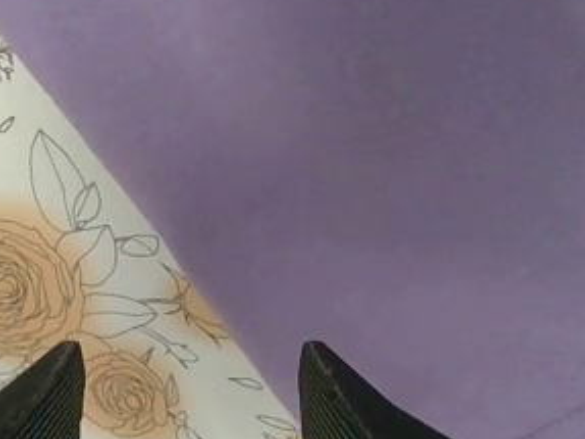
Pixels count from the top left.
Could you estimate how far pixel (492, 368) is from the camera?
(A) 24 millimetres
(B) 48 millimetres
(C) 190 millimetres
(D) 95 millimetres
(C) 190 millimetres
Depth estimate for pixel (217, 115), please.
(A) 176 millimetres
(B) 355 millimetres
(A) 176 millimetres
At what distance from the camera does pixel (347, 1) appear?
(A) 164 millimetres
(B) 268 millimetres
(A) 164 millimetres
How far from the camera would you say pixel (583, 325) is?
(A) 183 millimetres
(B) 317 millimetres
(A) 183 millimetres
Distance from camera: which is greater, pixel (528, 54) or pixel (569, 386)?
(A) pixel (528, 54)
(B) pixel (569, 386)
(B) pixel (569, 386)
